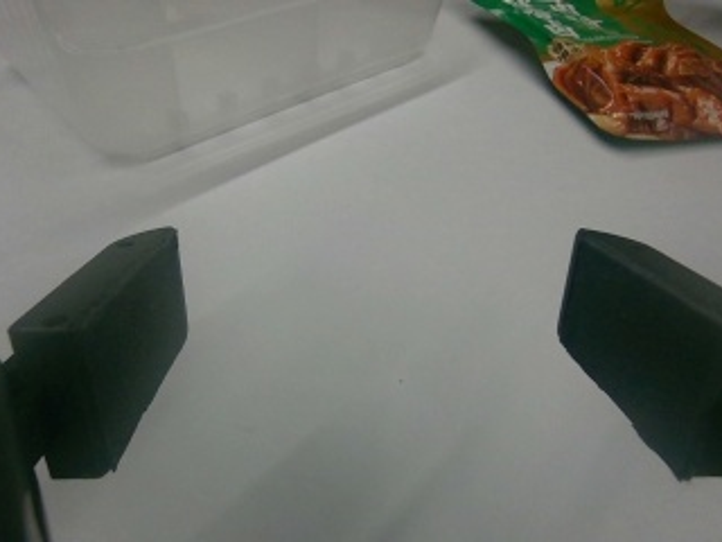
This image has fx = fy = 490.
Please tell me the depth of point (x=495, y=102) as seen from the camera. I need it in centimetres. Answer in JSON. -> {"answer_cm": 28.3}
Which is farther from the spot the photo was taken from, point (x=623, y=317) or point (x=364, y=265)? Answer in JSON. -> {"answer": "point (x=364, y=265)"}
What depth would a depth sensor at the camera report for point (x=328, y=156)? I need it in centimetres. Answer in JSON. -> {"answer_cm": 22.6}
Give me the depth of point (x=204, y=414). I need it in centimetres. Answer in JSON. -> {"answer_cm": 13.5}
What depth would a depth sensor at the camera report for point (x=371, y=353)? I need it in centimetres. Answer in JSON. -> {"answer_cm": 15.5}
